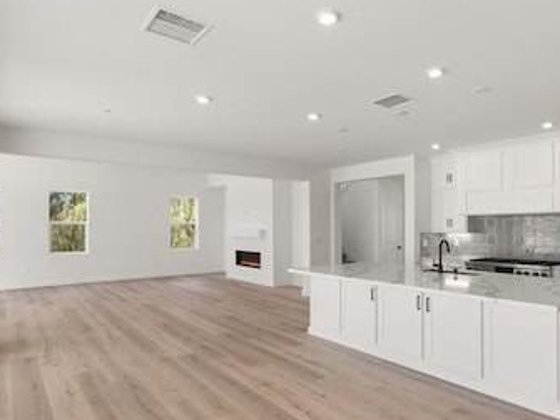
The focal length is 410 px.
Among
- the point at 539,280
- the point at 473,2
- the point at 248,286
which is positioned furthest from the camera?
the point at 248,286

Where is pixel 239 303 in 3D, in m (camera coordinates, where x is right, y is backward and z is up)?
(-0.65, -7.12, -1.65)

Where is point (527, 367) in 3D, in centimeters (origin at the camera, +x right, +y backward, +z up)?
(178, -274, -113)

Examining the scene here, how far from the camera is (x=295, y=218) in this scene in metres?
9.16

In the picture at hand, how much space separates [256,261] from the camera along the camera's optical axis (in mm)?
9791

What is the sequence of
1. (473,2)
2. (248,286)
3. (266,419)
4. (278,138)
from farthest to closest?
(248,286)
(278,138)
(266,419)
(473,2)

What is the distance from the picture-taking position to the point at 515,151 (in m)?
5.43

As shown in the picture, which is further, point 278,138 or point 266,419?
point 278,138

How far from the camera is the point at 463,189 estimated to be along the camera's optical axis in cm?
602

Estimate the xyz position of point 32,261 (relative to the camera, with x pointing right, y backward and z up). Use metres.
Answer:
(-5.30, -9.29, -1.16)

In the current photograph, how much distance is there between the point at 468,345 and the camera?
310 cm

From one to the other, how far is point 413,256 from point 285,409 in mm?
4237

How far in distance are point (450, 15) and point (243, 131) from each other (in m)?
3.31

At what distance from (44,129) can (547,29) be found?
213 inches

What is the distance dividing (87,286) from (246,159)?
4902 mm

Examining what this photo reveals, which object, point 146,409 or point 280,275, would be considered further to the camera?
point 280,275

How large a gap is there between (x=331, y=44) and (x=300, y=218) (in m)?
6.20

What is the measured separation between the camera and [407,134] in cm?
540

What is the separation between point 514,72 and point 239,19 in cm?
221

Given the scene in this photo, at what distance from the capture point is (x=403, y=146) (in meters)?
6.18

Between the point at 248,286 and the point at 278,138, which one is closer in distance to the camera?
the point at 278,138

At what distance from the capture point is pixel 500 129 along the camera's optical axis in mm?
5025

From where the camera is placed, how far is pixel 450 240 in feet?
22.1
